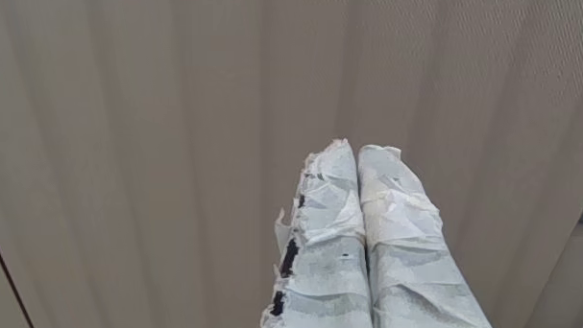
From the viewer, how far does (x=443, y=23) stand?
0.318 metres

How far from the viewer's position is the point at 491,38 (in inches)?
12.70

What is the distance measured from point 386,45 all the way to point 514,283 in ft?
0.728

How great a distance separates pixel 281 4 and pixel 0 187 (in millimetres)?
227

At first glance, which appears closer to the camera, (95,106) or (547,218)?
(95,106)

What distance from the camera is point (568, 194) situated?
390mm

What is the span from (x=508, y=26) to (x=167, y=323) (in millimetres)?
339

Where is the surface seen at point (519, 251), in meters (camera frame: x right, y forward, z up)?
(0.157, 0.426, -0.061)

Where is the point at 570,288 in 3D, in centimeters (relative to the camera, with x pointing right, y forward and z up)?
(21.6, 47.6, -9.7)

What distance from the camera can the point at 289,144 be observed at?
37.2 cm

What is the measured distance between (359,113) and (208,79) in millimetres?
86

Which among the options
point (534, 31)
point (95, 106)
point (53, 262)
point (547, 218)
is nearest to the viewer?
point (534, 31)

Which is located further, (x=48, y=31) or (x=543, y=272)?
(x=543, y=272)

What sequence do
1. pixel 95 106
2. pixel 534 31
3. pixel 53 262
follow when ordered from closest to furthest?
pixel 534 31
pixel 95 106
pixel 53 262

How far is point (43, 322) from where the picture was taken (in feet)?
1.666

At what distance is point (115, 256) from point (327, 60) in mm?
220

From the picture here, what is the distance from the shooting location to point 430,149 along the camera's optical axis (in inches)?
14.61

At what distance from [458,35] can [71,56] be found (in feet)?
0.669

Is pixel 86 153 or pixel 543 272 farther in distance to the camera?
pixel 543 272

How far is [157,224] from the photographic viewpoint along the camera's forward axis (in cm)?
42.4

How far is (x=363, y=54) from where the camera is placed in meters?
0.332

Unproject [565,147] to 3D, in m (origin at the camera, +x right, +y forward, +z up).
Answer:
(0.161, 0.366, 0.010)

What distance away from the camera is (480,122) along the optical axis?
356mm
